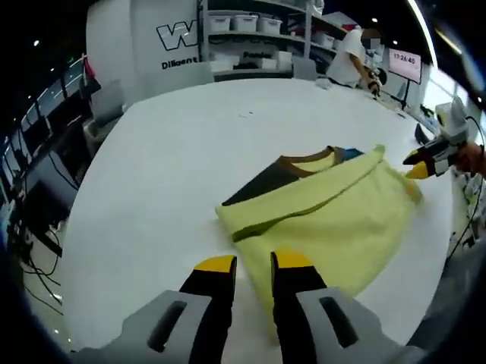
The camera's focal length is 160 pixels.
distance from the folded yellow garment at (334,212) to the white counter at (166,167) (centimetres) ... 27.7
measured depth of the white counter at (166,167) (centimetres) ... 26.2
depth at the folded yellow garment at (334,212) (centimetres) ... 18.7
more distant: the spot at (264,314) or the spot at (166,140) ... spot at (166,140)
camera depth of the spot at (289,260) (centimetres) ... 9.1
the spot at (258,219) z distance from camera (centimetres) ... 18.0
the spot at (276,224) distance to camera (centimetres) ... 17.3
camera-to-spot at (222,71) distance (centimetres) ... 160.2
